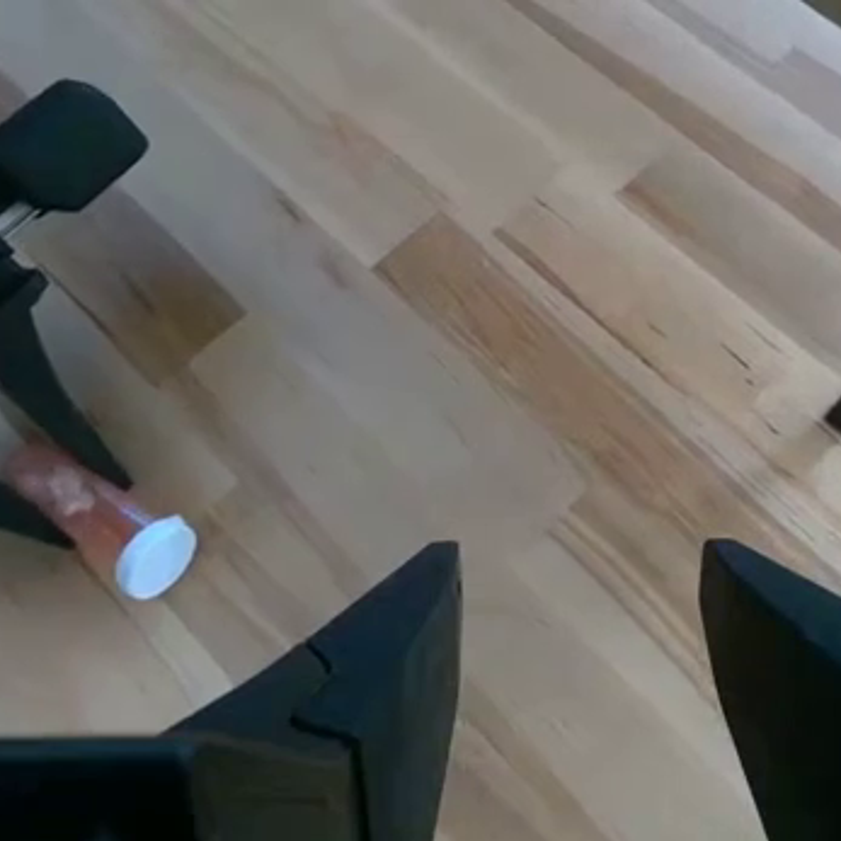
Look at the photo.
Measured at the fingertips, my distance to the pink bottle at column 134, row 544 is 19.2 cm.
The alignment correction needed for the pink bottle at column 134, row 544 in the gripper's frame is 13.2 cm to the left and 6.3 cm down.
